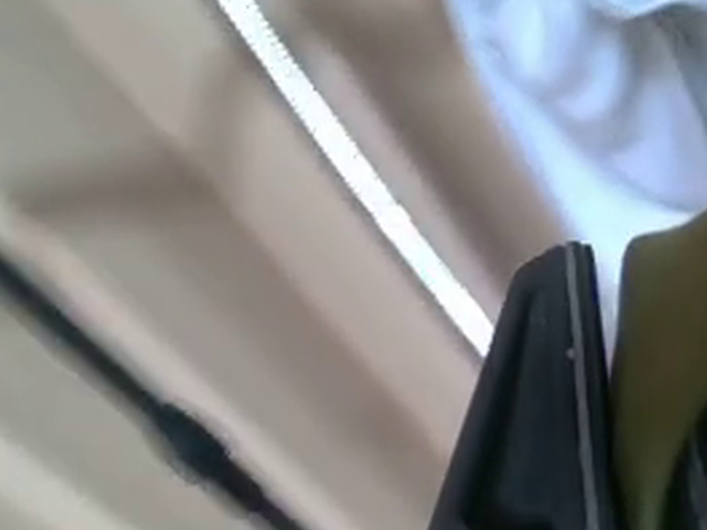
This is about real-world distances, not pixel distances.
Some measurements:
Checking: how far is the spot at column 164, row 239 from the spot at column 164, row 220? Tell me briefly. Around 0.016 m, point to point.
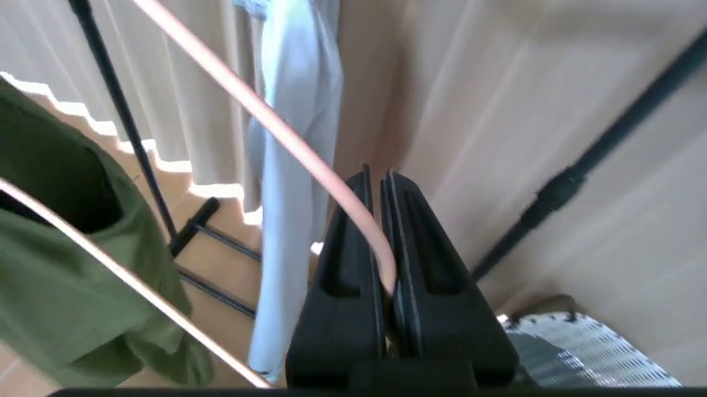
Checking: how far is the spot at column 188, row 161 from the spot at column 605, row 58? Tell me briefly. Around 1.153 m, point to point.
